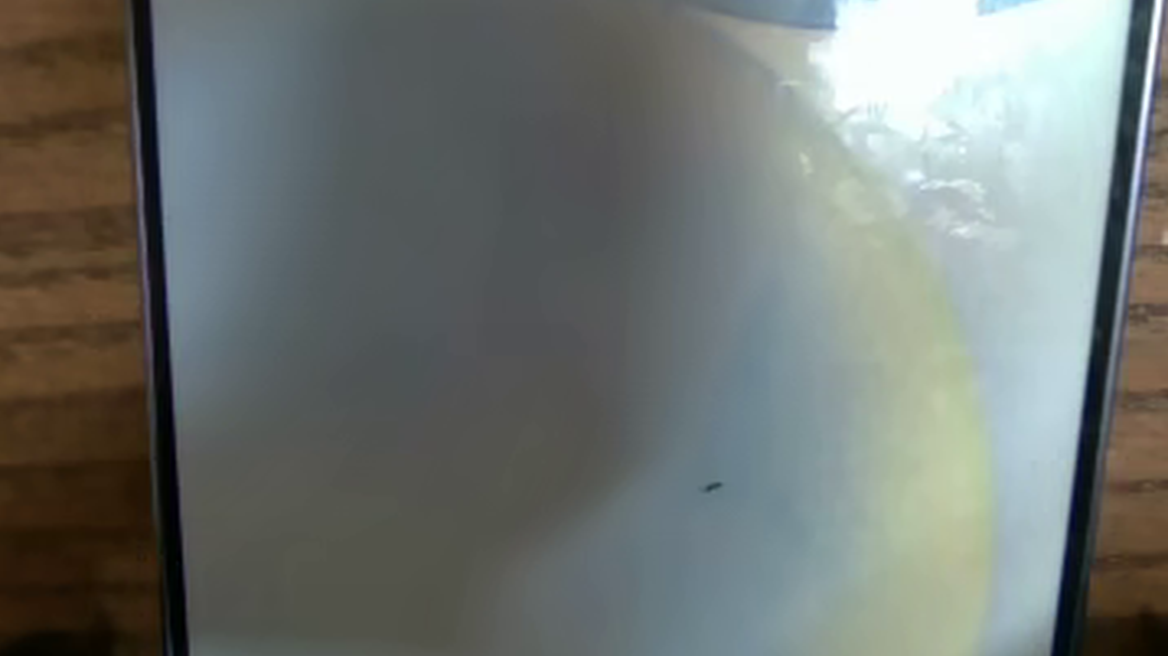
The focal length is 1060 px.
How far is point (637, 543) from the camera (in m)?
0.091
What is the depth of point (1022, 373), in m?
0.088
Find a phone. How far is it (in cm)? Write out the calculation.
Location: (647, 24)
Edge pixels: (148, 316), (1120, 316)
Size in pixels = 1120 - 148 = 972 px
Physical size ~ 8.1 cm
Distance = focal length * physical size / size in pixels = 1060 * 8.1 / 972 = 8.8 cm
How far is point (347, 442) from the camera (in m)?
0.090
